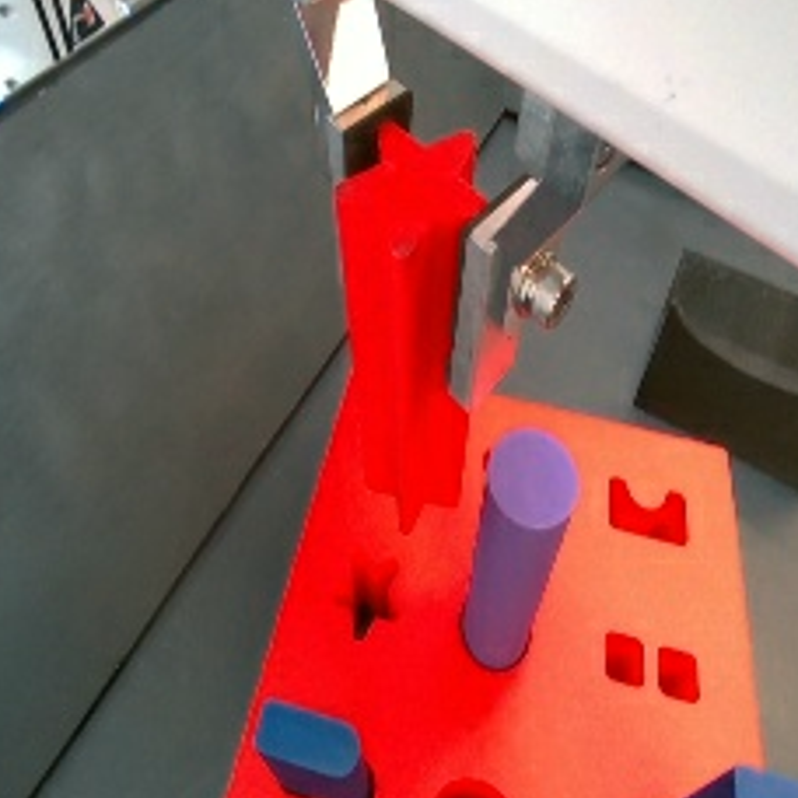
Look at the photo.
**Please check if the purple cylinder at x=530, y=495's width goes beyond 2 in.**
No.

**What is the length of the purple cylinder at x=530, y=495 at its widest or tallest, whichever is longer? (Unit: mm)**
98 mm.

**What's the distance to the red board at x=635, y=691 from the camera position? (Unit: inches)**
10.1 in.

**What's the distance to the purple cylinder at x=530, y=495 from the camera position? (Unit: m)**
0.192 m.

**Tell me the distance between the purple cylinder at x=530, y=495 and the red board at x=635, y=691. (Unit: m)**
0.120 m.

